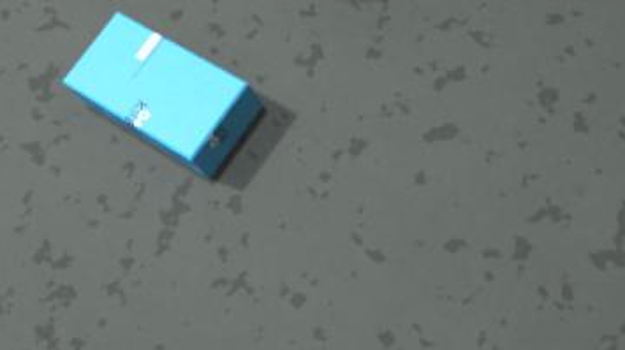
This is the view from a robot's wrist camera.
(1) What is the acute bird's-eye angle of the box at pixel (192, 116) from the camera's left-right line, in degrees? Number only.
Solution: 36
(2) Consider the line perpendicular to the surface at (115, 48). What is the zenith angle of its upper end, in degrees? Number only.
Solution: 0
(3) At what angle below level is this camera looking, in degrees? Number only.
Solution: 61
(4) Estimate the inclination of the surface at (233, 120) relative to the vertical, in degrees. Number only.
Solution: 1
